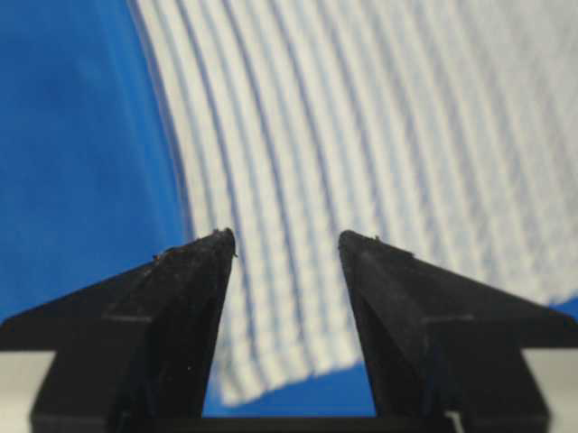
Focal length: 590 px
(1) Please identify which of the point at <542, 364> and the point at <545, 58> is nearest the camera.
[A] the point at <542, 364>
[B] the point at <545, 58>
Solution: [A] the point at <542, 364>
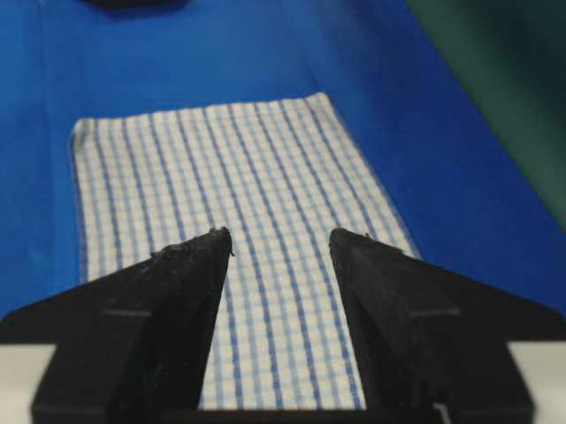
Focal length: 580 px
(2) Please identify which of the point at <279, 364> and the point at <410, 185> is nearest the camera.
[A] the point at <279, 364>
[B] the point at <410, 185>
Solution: [A] the point at <279, 364>
